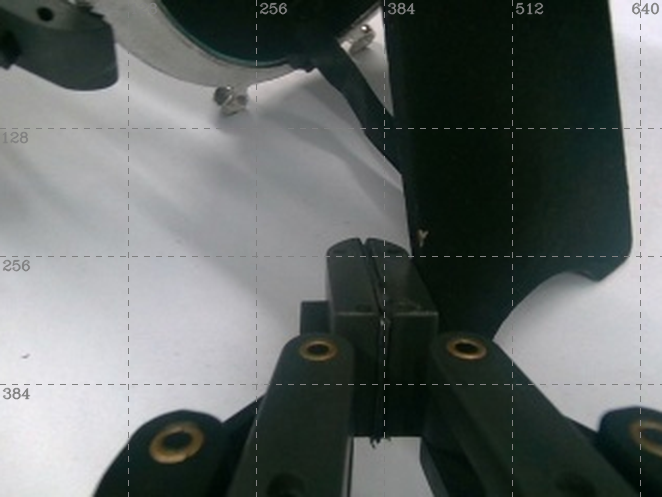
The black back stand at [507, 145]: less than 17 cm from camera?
Yep
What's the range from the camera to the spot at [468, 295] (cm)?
Roughly 9.1 cm.
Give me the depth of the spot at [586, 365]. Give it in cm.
Maybe 11.0 cm.
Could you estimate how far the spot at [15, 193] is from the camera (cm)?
15.0 cm.
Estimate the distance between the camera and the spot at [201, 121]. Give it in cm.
Approximately 16.3 cm.
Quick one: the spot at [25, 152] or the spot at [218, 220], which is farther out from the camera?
The spot at [25, 152] is more distant.
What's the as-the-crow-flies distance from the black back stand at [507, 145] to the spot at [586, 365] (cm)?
Somewhere around 5.9 cm.
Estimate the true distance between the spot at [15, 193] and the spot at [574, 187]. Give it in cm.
That's roughly 16.8 cm.
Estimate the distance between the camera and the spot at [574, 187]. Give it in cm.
Depth: 9.8 cm.
